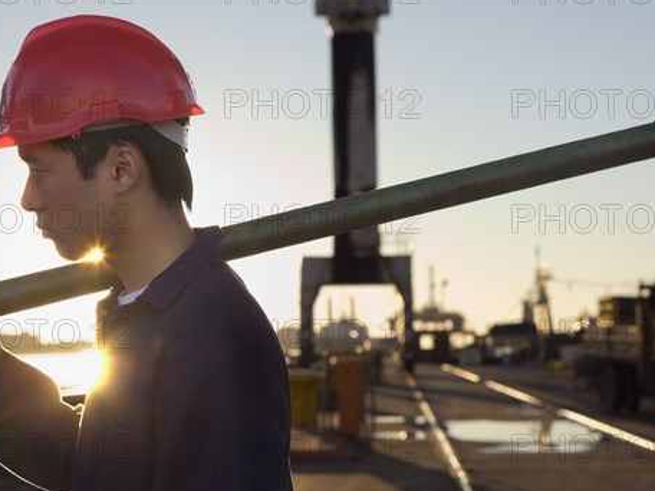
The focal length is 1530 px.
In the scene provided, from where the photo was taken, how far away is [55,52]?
213 cm

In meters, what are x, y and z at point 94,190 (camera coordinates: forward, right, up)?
(2.07, -0.31, 0.07)

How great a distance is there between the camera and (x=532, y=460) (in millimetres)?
21616

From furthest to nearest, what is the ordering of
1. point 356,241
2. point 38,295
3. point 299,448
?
point 356,241, point 299,448, point 38,295

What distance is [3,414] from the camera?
2.40m

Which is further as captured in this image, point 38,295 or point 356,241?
point 356,241

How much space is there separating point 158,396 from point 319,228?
36 cm

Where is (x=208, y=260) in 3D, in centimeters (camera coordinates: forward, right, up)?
(212, -16, -2)

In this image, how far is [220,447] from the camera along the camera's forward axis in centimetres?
189

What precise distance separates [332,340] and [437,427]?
16.5m

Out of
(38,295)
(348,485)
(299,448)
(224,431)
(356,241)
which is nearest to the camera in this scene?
(224,431)

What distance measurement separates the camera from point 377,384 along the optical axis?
60897 millimetres

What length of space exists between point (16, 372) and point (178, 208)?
448mm

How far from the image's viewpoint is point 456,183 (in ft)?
6.84

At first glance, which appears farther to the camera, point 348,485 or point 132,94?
point 348,485

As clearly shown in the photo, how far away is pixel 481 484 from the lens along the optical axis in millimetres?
18095

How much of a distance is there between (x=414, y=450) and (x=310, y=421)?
609 centimetres

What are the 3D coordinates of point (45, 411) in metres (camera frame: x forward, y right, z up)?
(2.41, -0.44, -0.26)

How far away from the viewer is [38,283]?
91.4 inches

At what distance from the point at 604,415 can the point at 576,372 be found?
25054 mm

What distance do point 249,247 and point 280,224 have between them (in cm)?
7

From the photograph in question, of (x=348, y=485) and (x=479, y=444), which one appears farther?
(x=479, y=444)

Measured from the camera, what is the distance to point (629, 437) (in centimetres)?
2581
